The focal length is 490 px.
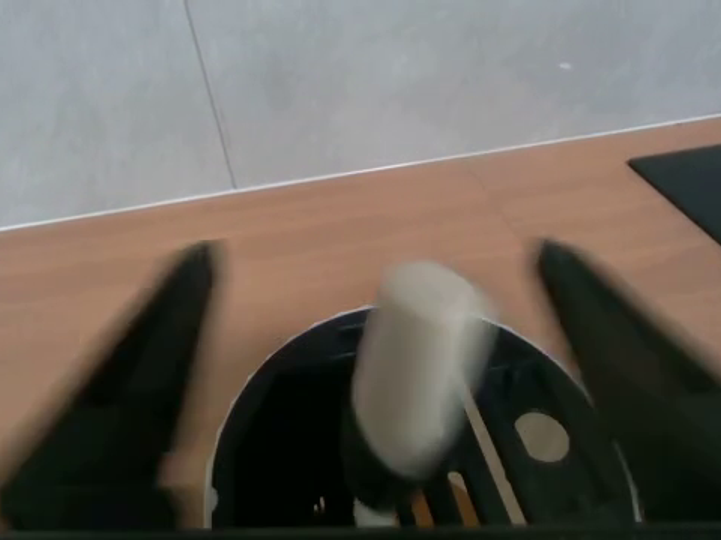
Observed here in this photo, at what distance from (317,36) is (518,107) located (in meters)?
0.298

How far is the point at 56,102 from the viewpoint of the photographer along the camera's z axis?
0.532 m

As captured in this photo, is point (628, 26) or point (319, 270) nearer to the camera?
point (319, 270)

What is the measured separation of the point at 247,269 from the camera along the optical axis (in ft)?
1.697

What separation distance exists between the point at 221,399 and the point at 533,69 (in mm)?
562

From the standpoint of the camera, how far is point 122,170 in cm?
60.8

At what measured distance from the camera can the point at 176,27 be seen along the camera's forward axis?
20.09 inches

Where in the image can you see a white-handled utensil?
(418, 360)

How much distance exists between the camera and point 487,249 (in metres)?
0.548

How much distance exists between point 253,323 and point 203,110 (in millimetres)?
285

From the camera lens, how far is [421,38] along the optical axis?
1.901 ft

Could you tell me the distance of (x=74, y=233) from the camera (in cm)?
56.0

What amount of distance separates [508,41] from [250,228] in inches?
15.51

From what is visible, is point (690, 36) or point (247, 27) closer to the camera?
point (247, 27)

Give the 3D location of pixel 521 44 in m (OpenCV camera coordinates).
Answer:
(0.201, -0.283, 0.614)

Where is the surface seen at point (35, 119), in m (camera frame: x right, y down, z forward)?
(-0.376, -0.174, 0.540)

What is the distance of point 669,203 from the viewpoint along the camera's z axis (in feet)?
1.811
